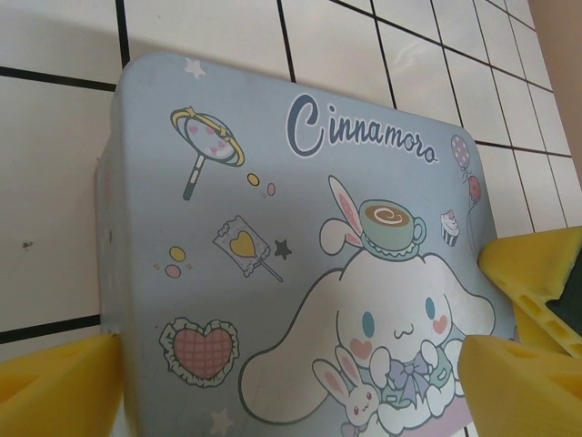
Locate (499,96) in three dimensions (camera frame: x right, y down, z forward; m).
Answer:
(0.242, -0.143, 0.410)

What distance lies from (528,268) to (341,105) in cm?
10.1

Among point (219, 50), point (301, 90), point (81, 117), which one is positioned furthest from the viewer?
point (219, 50)

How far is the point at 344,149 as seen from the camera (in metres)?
0.127

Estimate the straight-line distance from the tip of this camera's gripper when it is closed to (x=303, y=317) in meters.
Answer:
0.012

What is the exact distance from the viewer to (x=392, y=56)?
0.298 meters

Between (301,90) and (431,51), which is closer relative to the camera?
(301,90)

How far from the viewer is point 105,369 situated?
84 mm

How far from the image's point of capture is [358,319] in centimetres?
11.6

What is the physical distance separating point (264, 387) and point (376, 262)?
0.057m

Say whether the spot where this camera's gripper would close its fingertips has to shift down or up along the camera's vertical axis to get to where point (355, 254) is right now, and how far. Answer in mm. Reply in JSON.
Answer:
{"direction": "up", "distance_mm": 23}

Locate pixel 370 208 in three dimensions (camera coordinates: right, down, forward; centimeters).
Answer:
(2.9, -0.4, 12.9)

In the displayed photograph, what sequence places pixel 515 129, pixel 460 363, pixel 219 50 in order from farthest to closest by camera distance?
pixel 515 129, pixel 219 50, pixel 460 363

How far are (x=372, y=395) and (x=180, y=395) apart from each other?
6.2 centimetres

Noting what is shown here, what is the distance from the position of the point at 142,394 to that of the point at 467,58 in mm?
434

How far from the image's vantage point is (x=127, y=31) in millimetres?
171

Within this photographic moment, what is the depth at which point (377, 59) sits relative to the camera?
285 mm

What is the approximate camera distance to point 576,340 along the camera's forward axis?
0.135 metres

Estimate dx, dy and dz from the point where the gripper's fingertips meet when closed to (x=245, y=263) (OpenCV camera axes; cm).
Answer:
(-1.3, -2.3, 0.3)

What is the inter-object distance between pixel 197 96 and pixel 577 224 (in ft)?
1.800

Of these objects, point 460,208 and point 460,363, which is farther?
point 460,208

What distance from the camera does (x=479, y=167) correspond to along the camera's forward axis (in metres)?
0.183

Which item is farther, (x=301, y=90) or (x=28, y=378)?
(x=301, y=90)

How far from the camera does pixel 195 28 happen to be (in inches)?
7.61

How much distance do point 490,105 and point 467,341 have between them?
0.380 metres

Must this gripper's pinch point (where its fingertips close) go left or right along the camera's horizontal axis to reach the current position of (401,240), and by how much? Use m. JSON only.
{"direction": "right", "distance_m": 0.041}

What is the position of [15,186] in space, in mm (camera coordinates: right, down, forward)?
(-102, -13, 133)
